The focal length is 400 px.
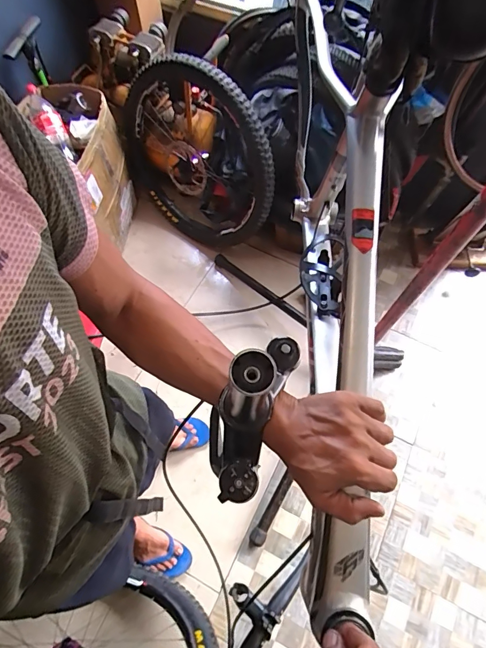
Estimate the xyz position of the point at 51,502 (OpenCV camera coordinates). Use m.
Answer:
(-0.161, 0.149, 0.330)

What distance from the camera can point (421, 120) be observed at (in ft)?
4.24

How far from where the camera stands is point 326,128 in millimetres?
1381

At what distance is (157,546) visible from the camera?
3.979ft

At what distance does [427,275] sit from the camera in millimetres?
873

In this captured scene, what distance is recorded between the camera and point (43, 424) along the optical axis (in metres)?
0.28

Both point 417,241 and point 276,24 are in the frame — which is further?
point 417,241

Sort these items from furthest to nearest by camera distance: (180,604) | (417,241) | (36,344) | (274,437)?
1. (417,241)
2. (180,604)
3. (274,437)
4. (36,344)

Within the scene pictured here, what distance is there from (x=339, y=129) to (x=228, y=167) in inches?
16.97

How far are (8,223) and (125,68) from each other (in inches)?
59.72

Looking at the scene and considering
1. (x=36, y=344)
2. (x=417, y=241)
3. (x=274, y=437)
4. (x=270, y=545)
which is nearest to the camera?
(x=36, y=344)

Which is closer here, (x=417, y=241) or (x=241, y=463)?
(x=241, y=463)

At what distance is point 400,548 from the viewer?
129.4cm

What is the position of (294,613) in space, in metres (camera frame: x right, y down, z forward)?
(0.157, 0.886, 1.217)

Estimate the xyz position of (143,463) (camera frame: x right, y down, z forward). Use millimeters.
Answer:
(-153, 213, 603)

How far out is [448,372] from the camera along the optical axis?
158.5 centimetres

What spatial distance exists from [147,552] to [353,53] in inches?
63.79

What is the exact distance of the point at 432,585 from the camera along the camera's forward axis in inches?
49.11

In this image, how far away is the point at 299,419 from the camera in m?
0.41

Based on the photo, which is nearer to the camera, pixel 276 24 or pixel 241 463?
pixel 241 463

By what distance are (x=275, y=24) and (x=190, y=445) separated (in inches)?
59.19

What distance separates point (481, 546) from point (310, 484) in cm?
127.7

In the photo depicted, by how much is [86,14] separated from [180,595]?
1947 mm
